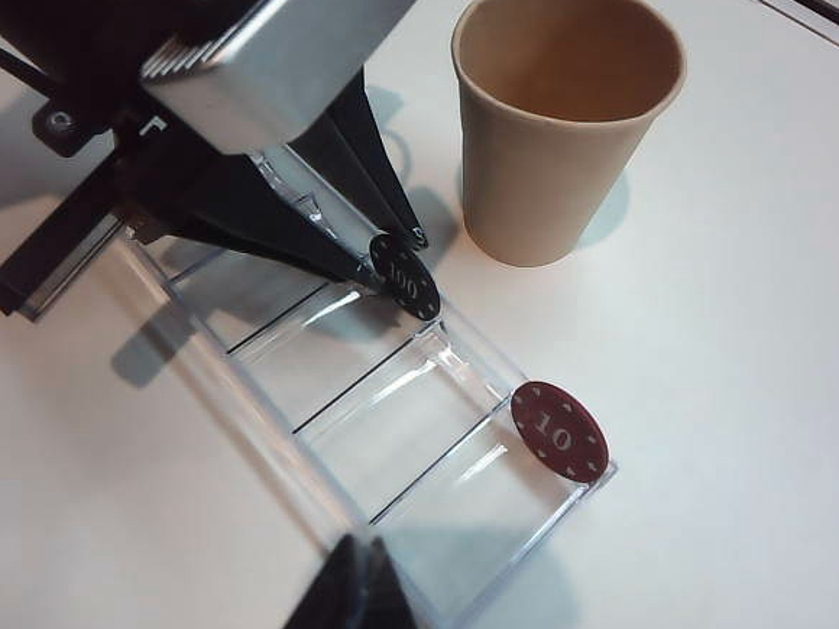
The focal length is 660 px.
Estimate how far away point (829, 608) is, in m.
0.216
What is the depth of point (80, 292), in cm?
26.6
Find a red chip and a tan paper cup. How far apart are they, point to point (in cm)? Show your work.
Red chip: at (557, 428), depth ≈ 21.8 cm
Tan paper cup: at (567, 65), depth ≈ 25.7 cm
Difference across the image ≈ 13.3 cm
Depth difference = 25.7 − 21.8 = 3.9 cm
Straight-line distance = √(difference across the image² + depth difference²) = √(13.3² + 3.9²) = 13.9 cm
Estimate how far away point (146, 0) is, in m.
0.123
